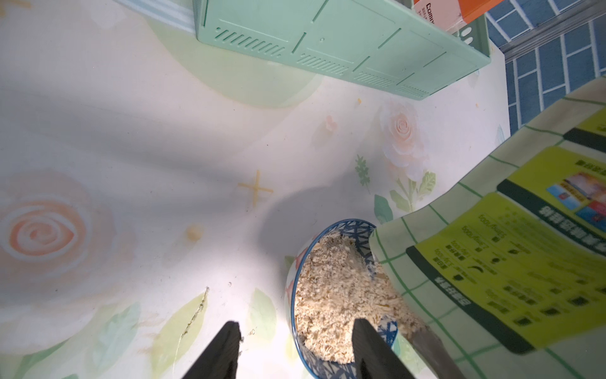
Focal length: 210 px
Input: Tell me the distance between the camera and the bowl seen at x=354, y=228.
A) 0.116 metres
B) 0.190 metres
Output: B) 0.190 metres
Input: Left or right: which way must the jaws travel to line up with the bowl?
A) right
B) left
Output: A) right
